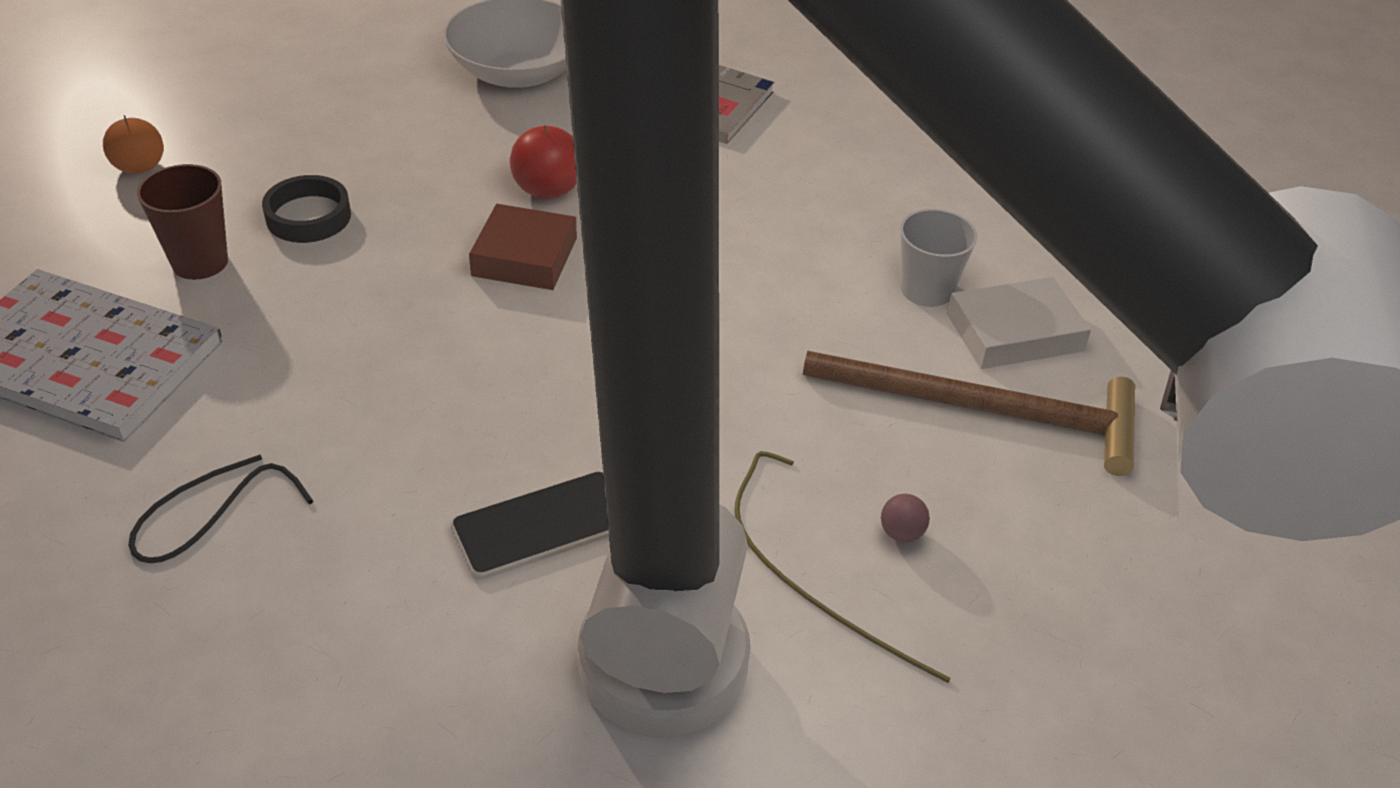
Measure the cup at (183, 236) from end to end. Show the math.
Real size ≈ 11.6 cm
Endpoints: (177, 165), (187, 278)
Size in pixels = √((187 − 177)² + (278 − 165)²) = 113 px
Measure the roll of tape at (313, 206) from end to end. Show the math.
Real size ≈ 8.9 cm
Endpoints: (264, 215), (348, 201)
Size in pixels = √((348 − 264)² + (215 − 201)²) = 85 px
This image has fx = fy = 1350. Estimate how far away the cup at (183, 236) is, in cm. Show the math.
Depth = focal length × real size / size in pixels = 1350 × 11.6 / 113 = 138.6 cm
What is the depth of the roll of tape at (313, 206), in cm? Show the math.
Depth = focal length × real size / size in pixels = 1350 × 8.9 / 85 = 141.4 cm
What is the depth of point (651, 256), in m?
0.75
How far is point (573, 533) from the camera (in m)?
1.17
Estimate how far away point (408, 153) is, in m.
1.58
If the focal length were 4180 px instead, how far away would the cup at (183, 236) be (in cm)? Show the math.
Depth = focal length × real size / size in pixels = 4180 × 11.6 / 113 = 429.1 cm
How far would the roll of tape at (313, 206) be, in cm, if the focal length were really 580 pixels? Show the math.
Depth = focal length × real size / size in pixels = 580 × 8.9 / 85 = 60.7 cm
